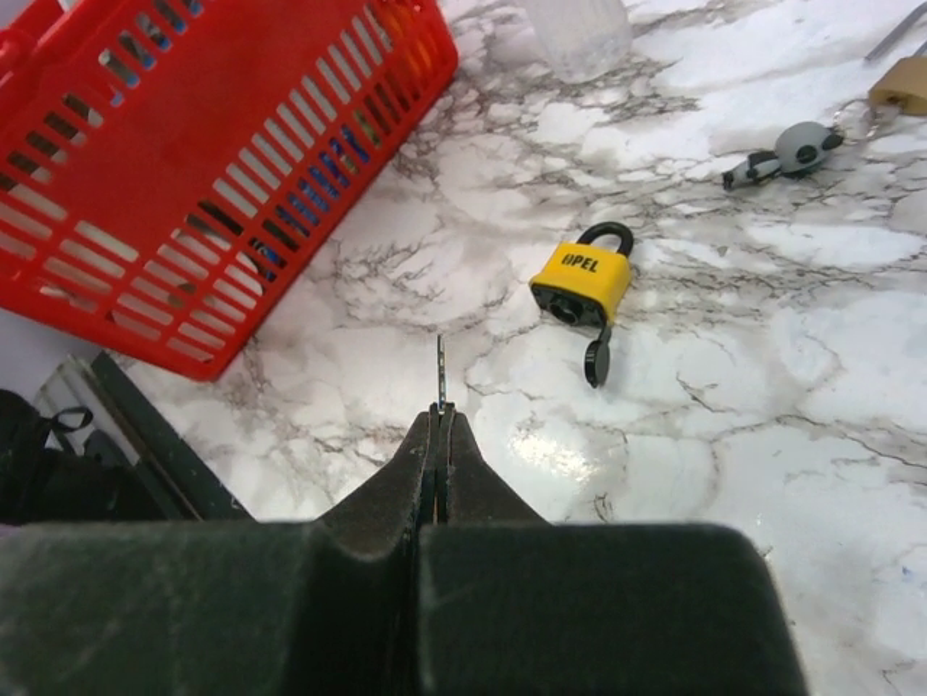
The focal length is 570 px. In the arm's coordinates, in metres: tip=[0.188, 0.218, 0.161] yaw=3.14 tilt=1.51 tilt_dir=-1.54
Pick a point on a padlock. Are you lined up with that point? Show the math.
Padlock: pixel (581, 286)
Going straight down, the gripper lands at: (616, 564)
Offset right in the image ≈ 0.014 m (as if seen from straight overhead; perspective puts the point's pixel left of the landing spot)
Offset up in the image ≈ 0.134 m
Image right, in the arm's axes = (cos(yaw), sin(yaw)) = (cos(3.14), sin(3.14)) = (-1.000, 0.002)
Image up, in the arm's axes = (-sin(yaw), cos(yaw)) = (-0.002, -1.000)
Move = offset right · image right + offset up · image up = 0.014 · (-1.000, 0.002) + 0.134 · (-0.002, -1.000) = (-0.014, -0.134) m
New position = tip + move = (0.188, 0.218) + (-0.014, -0.134) = (0.174, 0.084) m
Distance to move = √((-0.014)² + (-0.134)²) = 0.135 m
Lined up (within 0.02 m)? 0.135 ≥ 0.02, so no
